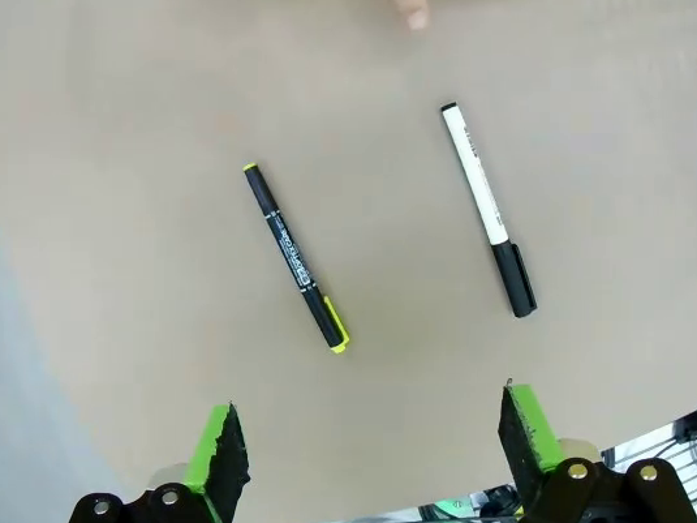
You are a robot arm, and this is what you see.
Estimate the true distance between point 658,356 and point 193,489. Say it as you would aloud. Thirty-two centimetres.
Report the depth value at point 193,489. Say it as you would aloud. Ten centimetres.
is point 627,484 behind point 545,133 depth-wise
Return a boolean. False
